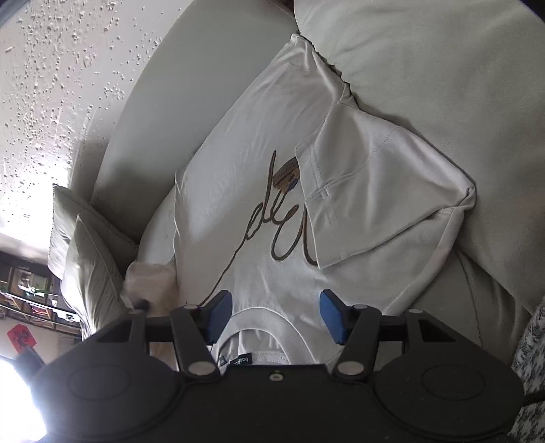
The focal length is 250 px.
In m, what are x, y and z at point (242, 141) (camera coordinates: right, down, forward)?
(-0.059, -0.151, 0.386)

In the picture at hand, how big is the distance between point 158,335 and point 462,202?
0.173 m

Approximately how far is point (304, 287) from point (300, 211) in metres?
0.071

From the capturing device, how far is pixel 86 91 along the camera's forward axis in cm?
50.0

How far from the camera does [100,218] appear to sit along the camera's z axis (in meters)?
0.753

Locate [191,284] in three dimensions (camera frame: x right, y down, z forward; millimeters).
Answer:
(-127, 71, 348)

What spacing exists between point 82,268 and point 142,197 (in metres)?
0.334

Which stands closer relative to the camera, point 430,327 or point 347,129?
point 430,327

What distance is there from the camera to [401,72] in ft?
0.517

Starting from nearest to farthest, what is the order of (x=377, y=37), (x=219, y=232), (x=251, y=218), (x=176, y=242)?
(x=377, y=37), (x=251, y=218), (x=219, y=232), (x=176, y=242)

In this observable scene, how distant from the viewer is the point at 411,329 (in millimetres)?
72

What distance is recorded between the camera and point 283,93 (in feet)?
1.121

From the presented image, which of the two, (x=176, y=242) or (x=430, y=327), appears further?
(x=176, y=242)

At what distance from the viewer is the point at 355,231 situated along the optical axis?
0.174m

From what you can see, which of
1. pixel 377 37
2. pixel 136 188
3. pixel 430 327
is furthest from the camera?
pixel 136 188

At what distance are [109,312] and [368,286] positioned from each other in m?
0.814

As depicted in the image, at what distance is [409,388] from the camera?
0.045 meters

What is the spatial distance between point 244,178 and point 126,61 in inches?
21.99

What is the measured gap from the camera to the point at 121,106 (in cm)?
58.7

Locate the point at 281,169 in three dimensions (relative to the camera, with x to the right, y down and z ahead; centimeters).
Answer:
(0.3, -7.4, 27.7)

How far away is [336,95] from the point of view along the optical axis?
0.861 ft

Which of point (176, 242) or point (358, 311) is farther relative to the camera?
point (176, 242)
